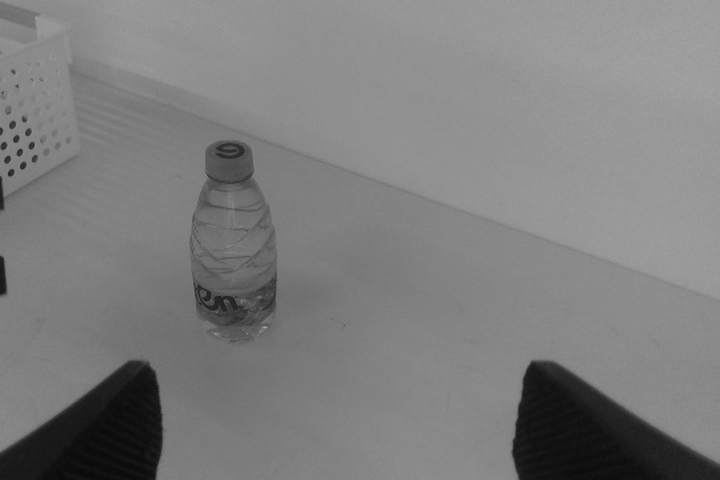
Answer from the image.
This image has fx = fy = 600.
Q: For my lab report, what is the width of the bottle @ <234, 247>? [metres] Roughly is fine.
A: 0.06 metres
